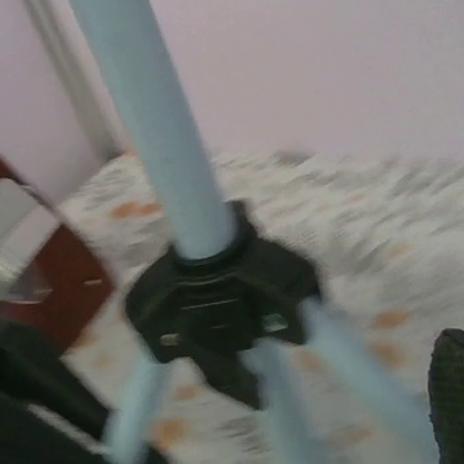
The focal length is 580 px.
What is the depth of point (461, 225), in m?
0.522
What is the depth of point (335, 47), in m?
0.608
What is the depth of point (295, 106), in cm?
68.6
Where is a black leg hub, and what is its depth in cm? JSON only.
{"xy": [205, 307], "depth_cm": 16.7}
